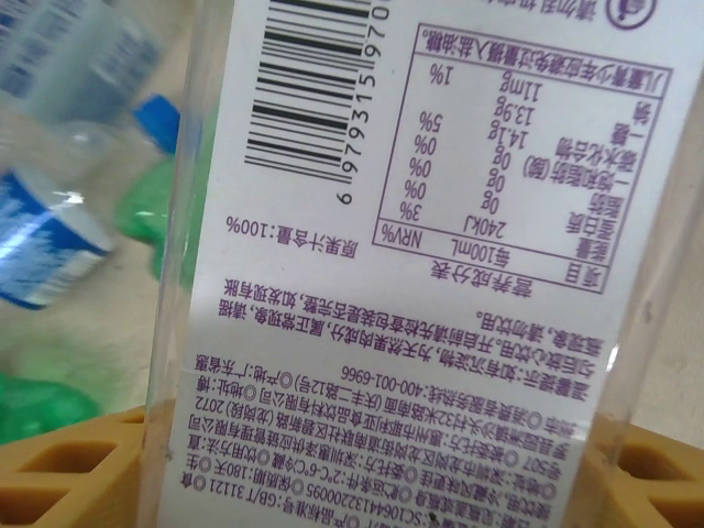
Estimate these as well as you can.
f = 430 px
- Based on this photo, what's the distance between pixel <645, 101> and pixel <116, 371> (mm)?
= 243
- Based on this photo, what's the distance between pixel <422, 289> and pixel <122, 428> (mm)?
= 55
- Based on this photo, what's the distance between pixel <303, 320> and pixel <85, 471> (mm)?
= 42
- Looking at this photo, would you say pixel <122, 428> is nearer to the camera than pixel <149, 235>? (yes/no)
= yes
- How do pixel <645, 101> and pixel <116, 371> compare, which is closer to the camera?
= pixel <645, 101>
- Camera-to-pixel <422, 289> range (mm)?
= 57
